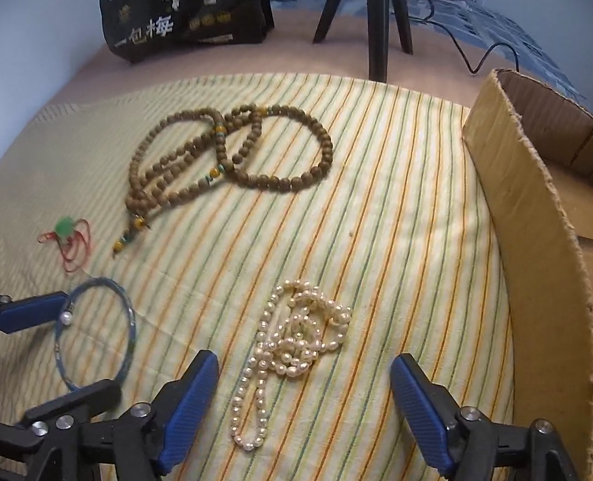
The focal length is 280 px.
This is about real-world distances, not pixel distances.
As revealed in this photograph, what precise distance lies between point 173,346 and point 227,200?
8.3cm

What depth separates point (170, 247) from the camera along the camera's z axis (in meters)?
0.144

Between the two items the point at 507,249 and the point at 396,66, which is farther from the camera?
the point at 396,66

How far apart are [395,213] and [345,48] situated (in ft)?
0.797

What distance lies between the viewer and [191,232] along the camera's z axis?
0.482 feet

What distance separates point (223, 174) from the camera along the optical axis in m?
0.166

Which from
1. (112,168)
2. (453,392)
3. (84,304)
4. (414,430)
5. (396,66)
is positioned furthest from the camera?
(396,66)

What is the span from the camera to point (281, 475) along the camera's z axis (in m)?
0.088

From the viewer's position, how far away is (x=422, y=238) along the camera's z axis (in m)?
0.136

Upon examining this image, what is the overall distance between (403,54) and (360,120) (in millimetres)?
180

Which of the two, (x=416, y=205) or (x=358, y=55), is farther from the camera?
(x=358, y=55)

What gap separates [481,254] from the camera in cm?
12.8

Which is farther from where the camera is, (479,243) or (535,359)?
(479,243)

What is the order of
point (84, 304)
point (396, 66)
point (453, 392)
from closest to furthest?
point (453, 392) < point (84, 304) < point (396, 66)

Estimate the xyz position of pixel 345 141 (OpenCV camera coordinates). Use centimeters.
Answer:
(3.1, -6.5, 17.3)

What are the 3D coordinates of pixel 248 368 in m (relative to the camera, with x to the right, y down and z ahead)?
(-0.021, 0.054, 0.110)

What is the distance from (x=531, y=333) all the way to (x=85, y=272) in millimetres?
243

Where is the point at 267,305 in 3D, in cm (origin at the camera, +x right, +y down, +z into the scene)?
(-1.3, 2.9, 12.5)

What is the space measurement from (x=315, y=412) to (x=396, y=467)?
0.149 ft

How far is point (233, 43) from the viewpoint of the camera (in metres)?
0.291

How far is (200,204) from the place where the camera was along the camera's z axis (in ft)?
0.511

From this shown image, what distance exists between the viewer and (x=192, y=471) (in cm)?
8.8

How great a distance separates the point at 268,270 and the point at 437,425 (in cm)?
9.8
